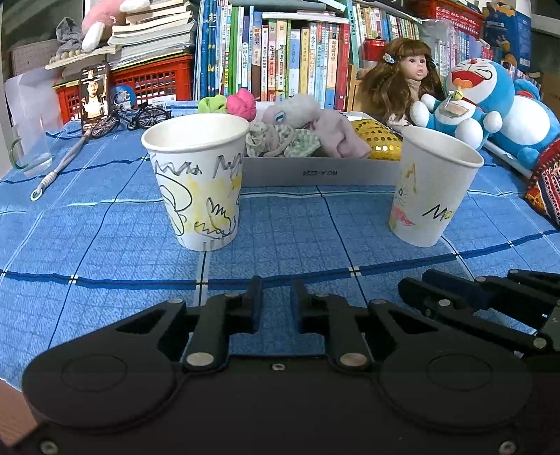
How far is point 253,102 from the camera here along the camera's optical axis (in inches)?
12.50

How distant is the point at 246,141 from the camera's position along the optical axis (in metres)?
0.286

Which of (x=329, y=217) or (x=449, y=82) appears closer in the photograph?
(x=329, y=217)

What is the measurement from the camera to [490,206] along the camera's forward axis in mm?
274

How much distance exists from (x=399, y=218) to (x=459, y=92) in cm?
37.6

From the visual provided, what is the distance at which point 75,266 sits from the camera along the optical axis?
0.166 m

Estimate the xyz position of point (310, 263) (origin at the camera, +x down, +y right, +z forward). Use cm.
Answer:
(3.1, 2.4, 19.1)

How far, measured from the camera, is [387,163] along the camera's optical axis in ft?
0.883

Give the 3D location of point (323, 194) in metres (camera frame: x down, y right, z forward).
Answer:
(-0.027, 0.046, 0.263)

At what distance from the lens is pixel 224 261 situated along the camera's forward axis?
19.0 centimetres

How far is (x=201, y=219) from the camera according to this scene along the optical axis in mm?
176

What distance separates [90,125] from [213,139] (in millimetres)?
470

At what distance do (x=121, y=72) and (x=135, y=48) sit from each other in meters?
0.062

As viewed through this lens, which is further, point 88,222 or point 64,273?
point 88,222

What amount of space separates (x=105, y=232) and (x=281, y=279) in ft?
0.543

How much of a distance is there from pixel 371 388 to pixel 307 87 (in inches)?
25.66

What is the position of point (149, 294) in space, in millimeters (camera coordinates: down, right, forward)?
(50, -88, 159)

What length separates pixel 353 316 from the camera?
8.4 cm

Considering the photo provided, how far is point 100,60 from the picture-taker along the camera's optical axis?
397 mm

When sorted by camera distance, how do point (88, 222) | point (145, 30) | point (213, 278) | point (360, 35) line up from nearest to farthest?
point (213, 278)
point (88, 222)
point (145, 30)
point (360, 35)

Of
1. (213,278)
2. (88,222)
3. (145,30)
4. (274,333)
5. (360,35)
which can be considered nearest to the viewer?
(274,333)

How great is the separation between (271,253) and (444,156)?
0.147m

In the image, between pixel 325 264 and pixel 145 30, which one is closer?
pixel 325 264
